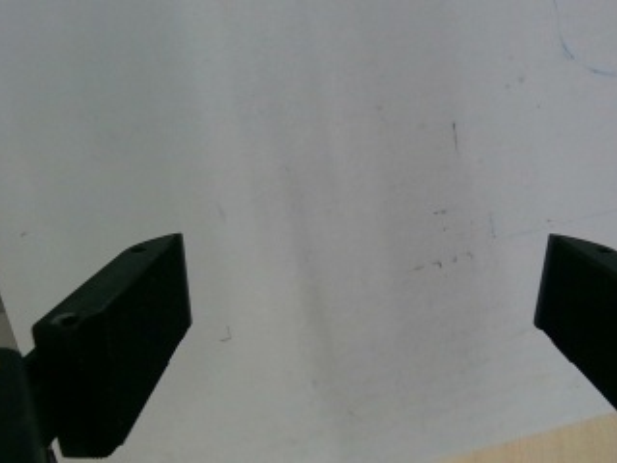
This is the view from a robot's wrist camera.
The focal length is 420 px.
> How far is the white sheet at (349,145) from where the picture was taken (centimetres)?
Approx. 20.9 cm.
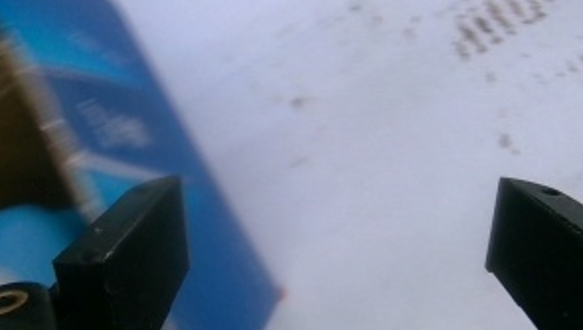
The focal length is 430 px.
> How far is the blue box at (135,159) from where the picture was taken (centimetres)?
Approx. 19.7 cm.
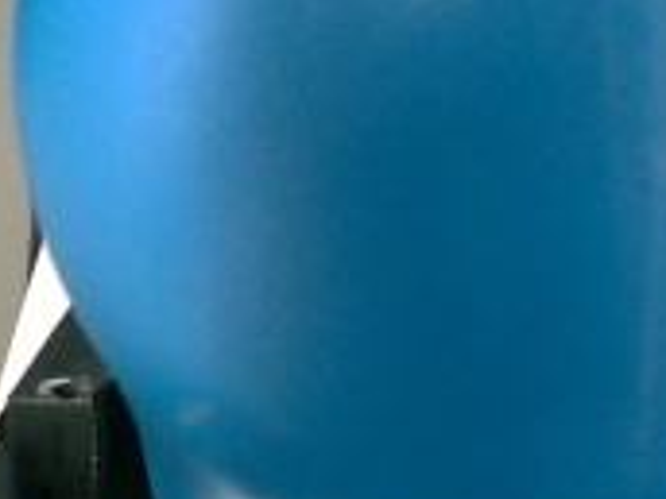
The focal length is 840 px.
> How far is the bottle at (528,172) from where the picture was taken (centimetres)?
Approx. 4.3 cm.
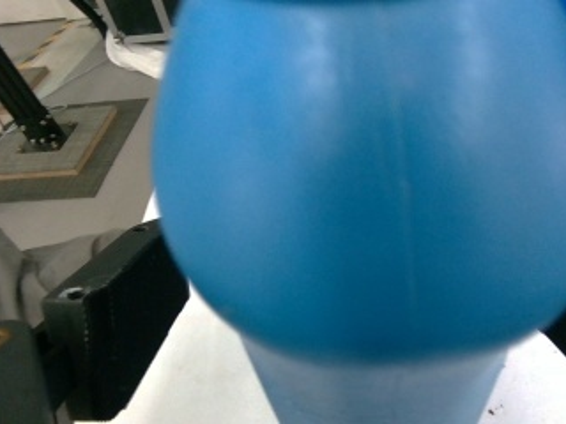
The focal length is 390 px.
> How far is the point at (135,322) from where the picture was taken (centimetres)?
Approx. 7.6 cm.
